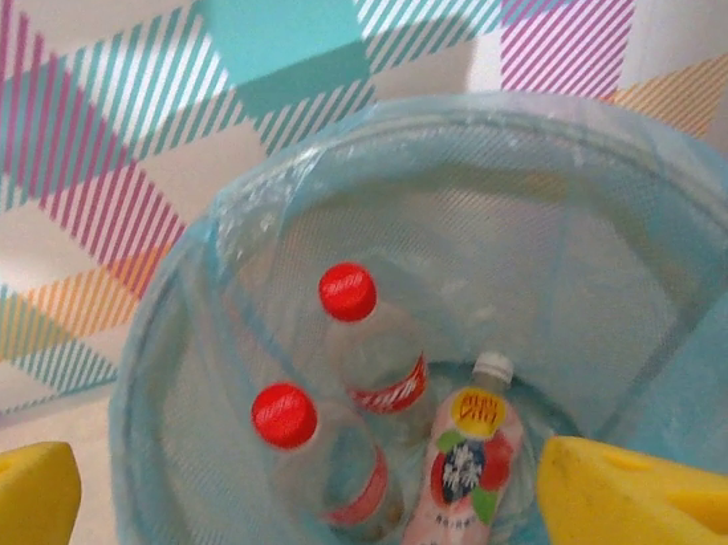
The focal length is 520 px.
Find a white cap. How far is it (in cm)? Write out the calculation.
Location: (496, 365)
Edge pixels: (477, 360), (512, 371)
Size in the image = √((512 − 477)² + (371 − 360)²) = 37 px
True size ≈ 2.9 cm
Depth = focal length × true size ÷ size in the image = 520 × 2.9 ÷ 37 = 40.8 cm
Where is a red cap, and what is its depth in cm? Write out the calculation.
Location: (284, 415)
Edge pixels: (262, 393), (308, 439)
Size in the image = √((308 − 262)² + (439 − 393)²) = 65 px
True size ≈ 3.0 cm
Depth = focal length × true size ÷ size in the image = 520 × 3.0 ÷ 65 = 24.0 cm
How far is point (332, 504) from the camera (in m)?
0.30
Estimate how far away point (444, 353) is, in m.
0.45
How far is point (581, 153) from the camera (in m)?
0.23
